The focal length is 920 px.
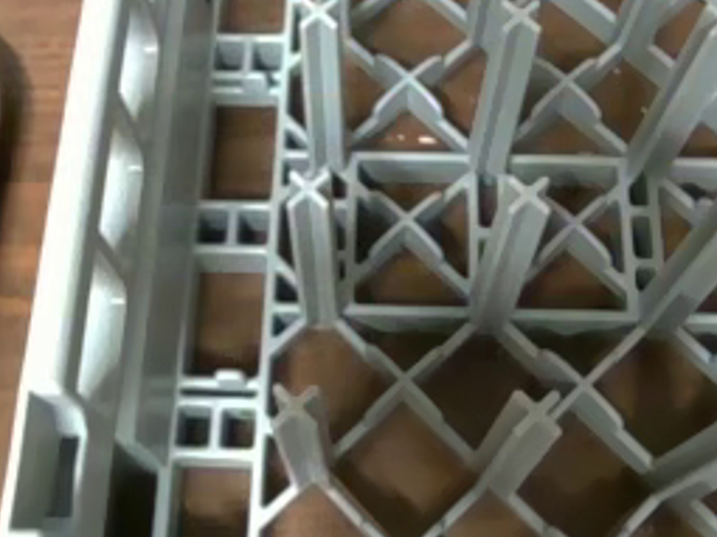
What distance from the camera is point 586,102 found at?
1.010ft

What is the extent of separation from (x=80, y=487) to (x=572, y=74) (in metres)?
0.207

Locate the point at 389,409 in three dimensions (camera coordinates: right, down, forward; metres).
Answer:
(0.009, 0.043, 0.278)

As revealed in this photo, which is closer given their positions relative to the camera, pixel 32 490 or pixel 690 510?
pixel 32 490

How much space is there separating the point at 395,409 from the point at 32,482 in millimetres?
125

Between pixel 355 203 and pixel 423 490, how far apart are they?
0.095 meters

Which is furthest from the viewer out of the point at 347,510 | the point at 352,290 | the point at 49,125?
the point at 49,125

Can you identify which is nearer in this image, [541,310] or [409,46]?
[541,310]

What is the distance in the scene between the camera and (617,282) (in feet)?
0.954

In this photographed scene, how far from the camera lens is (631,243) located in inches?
11.58

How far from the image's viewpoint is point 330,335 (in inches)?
11.67

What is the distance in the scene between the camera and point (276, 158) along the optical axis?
310 mm

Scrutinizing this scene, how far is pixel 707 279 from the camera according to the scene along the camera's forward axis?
0.250 metres

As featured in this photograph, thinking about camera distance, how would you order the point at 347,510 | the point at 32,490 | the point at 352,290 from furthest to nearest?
the point at 352,290, the point at 347,510, the point at 32,490

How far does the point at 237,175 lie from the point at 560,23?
13.1cm

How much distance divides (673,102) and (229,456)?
0.165m

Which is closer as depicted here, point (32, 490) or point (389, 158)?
point (32, 490)

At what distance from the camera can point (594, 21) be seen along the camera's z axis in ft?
1.098

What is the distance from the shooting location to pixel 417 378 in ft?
0.899

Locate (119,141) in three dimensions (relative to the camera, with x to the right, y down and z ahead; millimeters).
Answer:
(-65, -34, 248)

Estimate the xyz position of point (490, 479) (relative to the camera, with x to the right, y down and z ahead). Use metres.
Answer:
(0.036, 0.058, 0.246)

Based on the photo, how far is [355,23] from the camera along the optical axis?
335 millimetres

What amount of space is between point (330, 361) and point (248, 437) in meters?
0.036
